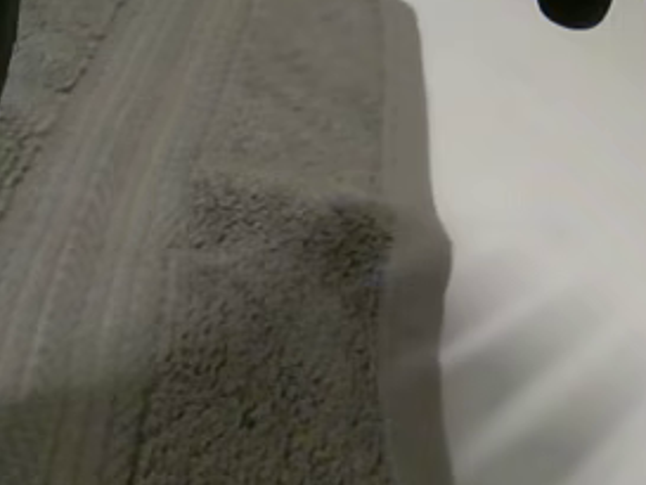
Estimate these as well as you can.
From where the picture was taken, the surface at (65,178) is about 22.2 centimeters away.
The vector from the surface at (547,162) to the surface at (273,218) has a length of 14.8 centimeters.
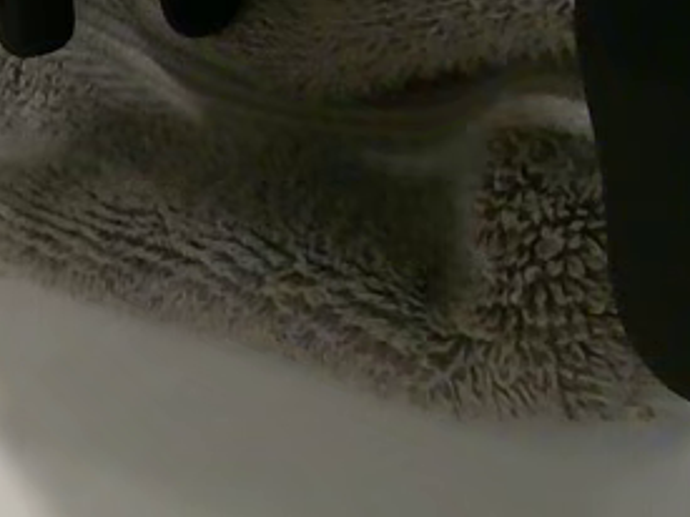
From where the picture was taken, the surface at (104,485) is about 15.2 centimeters away.
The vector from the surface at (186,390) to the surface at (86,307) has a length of 3.4 centimeters.
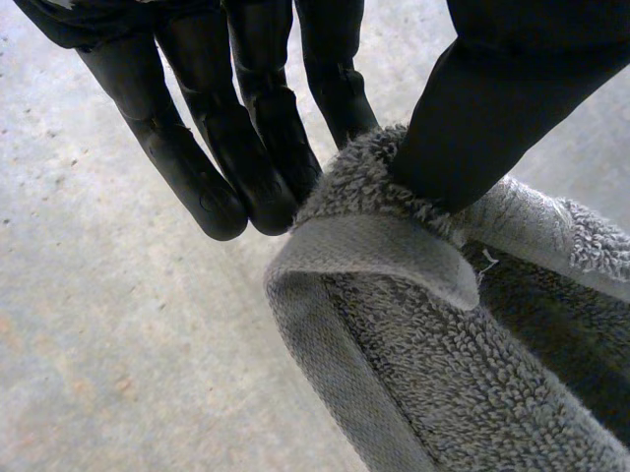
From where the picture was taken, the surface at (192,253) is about 72.5 centimeters away.
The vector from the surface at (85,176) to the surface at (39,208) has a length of 9.2 centimeters.
